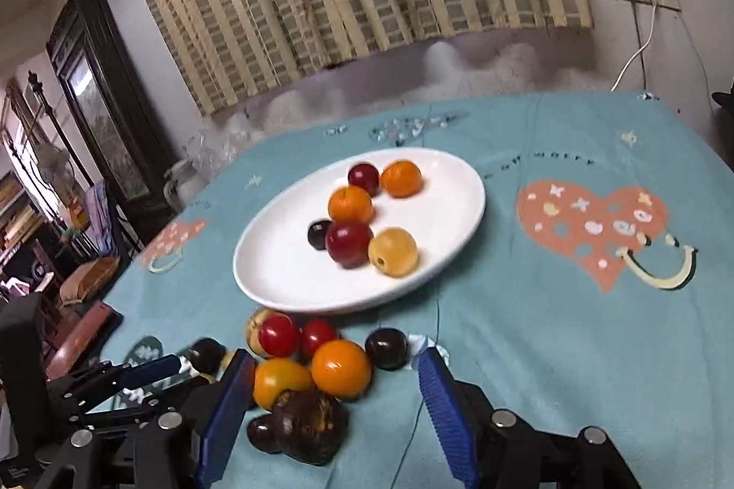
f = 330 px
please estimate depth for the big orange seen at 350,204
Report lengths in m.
0.318 m.

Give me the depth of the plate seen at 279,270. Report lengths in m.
0.332 m.

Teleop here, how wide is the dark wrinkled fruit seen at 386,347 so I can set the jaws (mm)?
27 mm.

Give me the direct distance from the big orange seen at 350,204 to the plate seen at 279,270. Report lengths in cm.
9.7 cm.

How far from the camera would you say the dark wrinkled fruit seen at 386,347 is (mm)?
200 mm.

